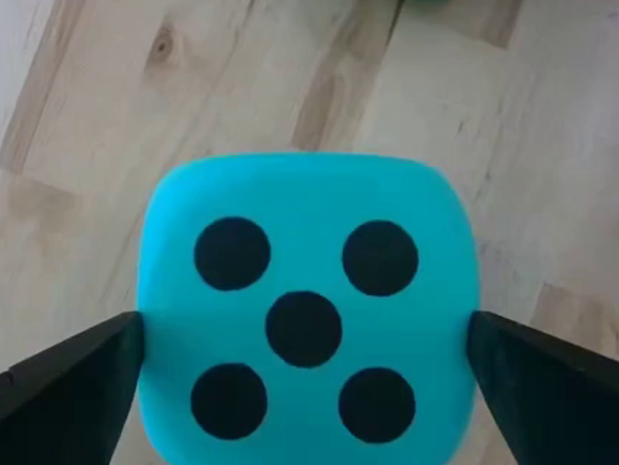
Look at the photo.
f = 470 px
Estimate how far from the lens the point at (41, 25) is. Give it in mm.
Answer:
182 millimeters
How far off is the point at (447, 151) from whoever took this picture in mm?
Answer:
190 millimeters
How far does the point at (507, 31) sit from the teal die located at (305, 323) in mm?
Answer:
153 millimeters
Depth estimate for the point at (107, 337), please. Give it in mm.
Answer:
85 millimeters
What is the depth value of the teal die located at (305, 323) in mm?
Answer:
104 millimeters
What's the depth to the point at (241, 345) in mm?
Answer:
103 millimeters
